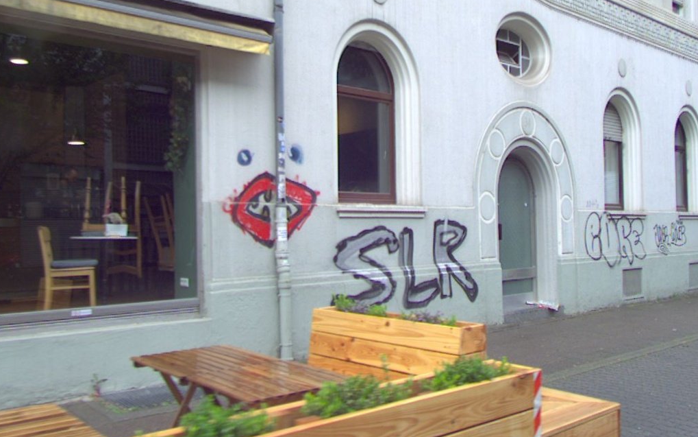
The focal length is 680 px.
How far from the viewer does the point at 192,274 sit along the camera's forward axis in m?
6.56

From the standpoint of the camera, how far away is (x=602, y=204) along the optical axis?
1170 cm

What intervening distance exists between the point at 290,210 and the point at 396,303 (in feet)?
5.98

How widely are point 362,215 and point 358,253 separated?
0.42 metres

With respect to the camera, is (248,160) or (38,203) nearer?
(248,160)

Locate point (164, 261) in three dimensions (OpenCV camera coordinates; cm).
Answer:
(-212, 47, 767)

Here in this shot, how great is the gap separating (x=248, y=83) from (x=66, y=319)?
280 cm

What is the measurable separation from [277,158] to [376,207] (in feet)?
4.92

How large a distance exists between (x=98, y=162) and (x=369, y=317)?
5323 mm

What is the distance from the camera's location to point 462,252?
902 cm

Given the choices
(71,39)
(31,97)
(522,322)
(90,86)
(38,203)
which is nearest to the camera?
(71,39)

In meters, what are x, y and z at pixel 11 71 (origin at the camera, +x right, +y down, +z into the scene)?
(-5.09, -2.14, 9.96)

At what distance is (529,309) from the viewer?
32.8ft

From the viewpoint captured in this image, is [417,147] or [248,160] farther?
[417,147]

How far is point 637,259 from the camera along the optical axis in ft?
40.5

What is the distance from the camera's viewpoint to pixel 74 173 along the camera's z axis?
10729 mm

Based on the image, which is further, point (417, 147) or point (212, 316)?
point (417, 147)

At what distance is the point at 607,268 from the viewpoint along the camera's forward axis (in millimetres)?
11576

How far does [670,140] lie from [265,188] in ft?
32.1

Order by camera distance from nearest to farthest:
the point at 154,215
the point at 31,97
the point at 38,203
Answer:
the point at 154,215, the point at 38,203, the point at 31,97

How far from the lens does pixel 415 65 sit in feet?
28.2

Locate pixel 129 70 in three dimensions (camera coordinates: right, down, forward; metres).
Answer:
(-3.56, -2.31, 10.83)

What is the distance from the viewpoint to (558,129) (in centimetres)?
1080
